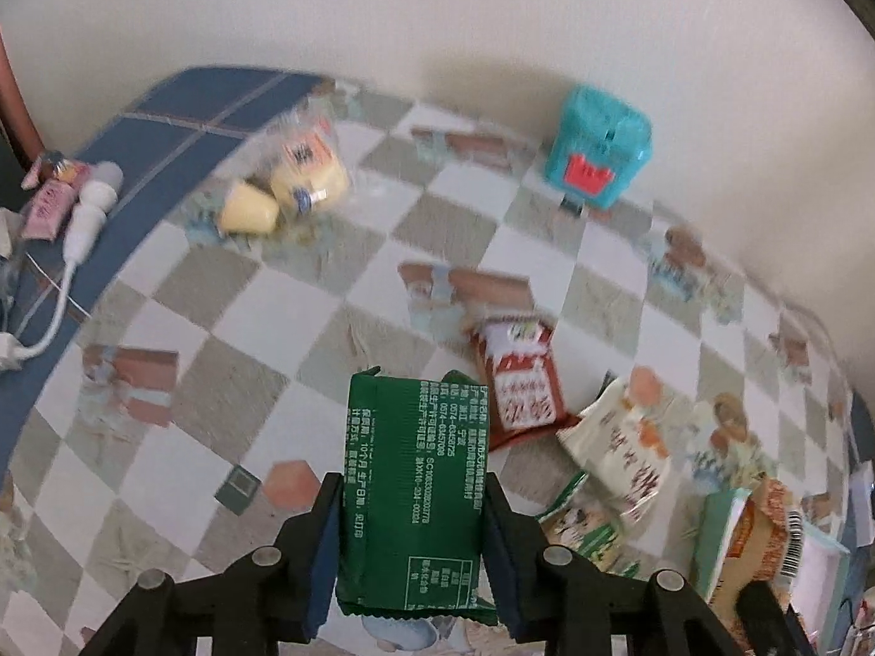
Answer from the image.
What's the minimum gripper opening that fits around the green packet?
About 3.8 cm, judging by the image.
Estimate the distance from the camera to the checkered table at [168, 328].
Depth: 22.6 cm.
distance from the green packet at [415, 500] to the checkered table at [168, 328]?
roughly 21.6 cm
